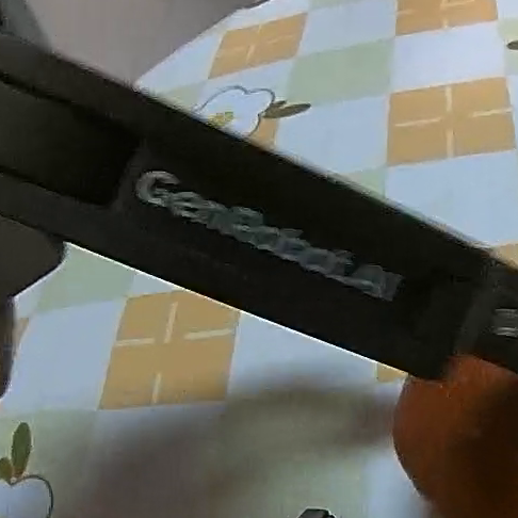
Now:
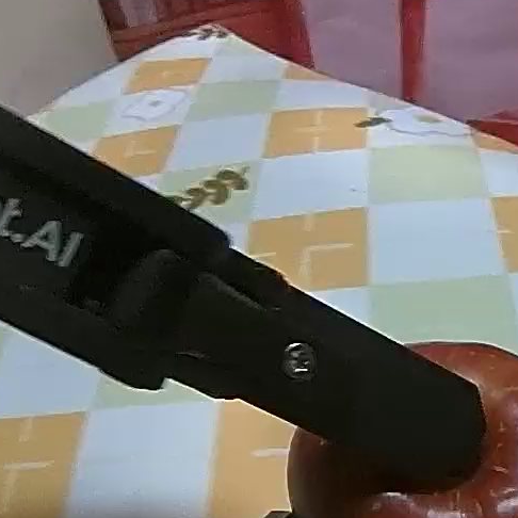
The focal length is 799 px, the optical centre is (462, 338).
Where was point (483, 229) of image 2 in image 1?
out of view
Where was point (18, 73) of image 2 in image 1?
out of view
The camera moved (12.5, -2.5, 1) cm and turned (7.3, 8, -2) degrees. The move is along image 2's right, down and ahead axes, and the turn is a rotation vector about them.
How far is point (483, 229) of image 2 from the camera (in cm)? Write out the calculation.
In image 1: out of view, so can't triangulate
Depth by eye ≈ 33.6 cm
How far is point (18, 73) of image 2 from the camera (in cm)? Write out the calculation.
In image 1: out of view, so can't triangulate
Depth by eye ≈ 103.3 cm
